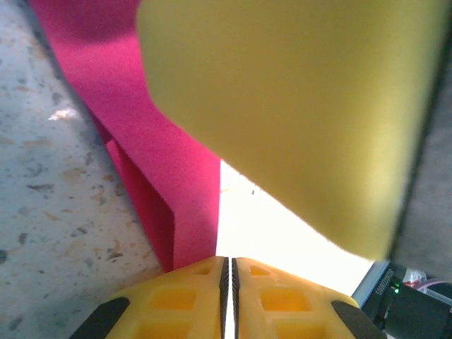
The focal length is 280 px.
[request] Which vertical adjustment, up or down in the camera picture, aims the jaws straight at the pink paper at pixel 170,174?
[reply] Go up.
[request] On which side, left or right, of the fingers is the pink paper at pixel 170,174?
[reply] Left.
